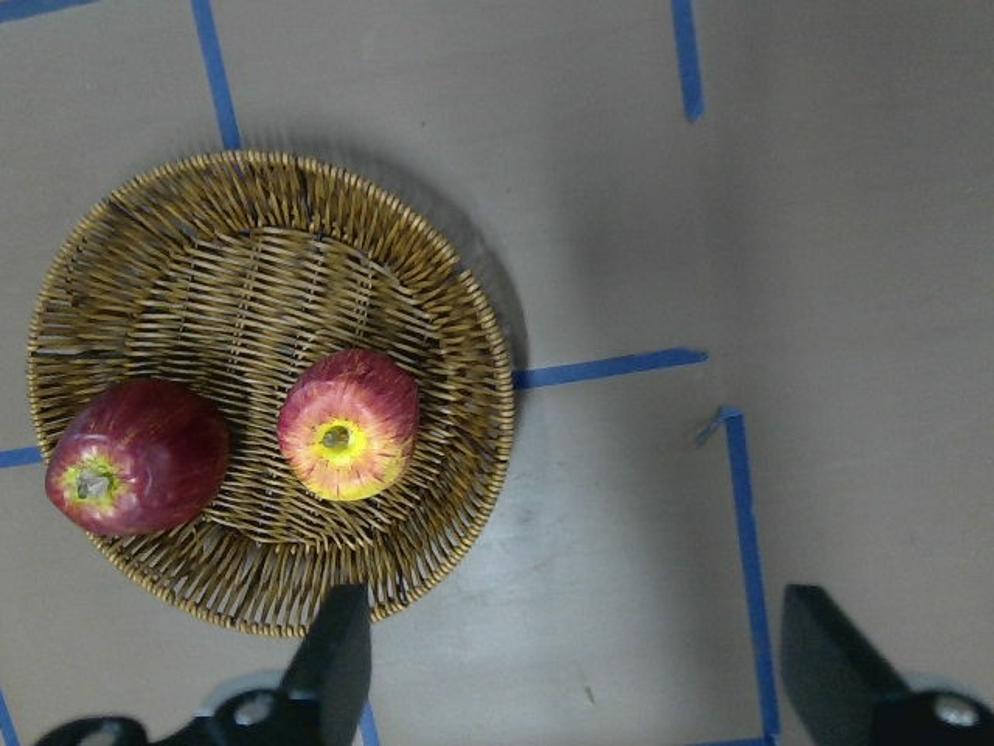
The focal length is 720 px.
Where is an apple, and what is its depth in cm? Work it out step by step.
Pixel: (347, 428)
Edge pixels: (348, 350), (348, 499)
Size in pixels = 499 − 350 = 149 px
True size ≈ 6.8 cm
Depth = focal length × true size / size in pixels = 720 × 6.8 / 149 = 32.9 cm
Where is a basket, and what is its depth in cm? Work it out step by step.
Pixel: (225, 271)
Edge pixels: (148, 173), (398, 610)
Size in pixels = √((398 − 148)² + (610 − 173)²) = 503 px
True size ≈ 24.4 cm
Depth = focal length × true size / size in pixels = 720 × 24.4 / 503 = 34.9 cm
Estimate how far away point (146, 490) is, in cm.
32.0
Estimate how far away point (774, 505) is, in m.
0.385
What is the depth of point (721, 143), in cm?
34.7
